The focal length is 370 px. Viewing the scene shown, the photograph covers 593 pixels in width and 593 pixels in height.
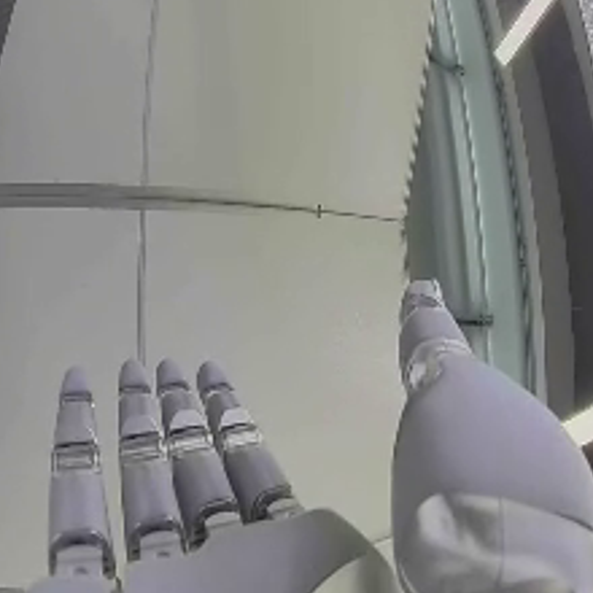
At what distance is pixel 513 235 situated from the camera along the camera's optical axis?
1738mm

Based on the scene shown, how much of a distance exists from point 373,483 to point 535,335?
3.662ft

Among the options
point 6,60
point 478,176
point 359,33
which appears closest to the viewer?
point 6,60

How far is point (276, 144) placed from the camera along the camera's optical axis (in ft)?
3.420

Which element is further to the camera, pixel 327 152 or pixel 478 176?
pixel 478 176

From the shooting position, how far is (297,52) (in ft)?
3.324

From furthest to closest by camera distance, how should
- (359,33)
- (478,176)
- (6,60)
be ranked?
1. (478,176)
2. (359,33)
3. (6,60)

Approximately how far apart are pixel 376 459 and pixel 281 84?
0.981m

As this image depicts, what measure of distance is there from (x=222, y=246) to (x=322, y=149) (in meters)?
0.406

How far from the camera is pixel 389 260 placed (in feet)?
3.952

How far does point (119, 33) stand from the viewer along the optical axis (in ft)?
2.637

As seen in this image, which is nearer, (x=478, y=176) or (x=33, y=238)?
(x=33, y=238)

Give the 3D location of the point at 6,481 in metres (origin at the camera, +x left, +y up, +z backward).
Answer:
(0.722, -0.362, -0.695)

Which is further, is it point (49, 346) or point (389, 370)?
point (389, 370)

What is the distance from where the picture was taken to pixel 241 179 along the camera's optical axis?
3.313 ft

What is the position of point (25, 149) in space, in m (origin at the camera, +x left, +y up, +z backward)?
(0.682, 0.295, -0.745)

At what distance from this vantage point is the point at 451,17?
2.056 m

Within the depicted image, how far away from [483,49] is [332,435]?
2004mm

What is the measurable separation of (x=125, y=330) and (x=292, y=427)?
503 millimetres

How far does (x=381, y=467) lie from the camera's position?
3.655 ft

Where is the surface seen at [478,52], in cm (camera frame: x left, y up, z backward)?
(-111.2, 121.4, -189.2)

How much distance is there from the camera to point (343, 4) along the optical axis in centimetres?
102.6

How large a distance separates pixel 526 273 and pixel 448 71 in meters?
1.143
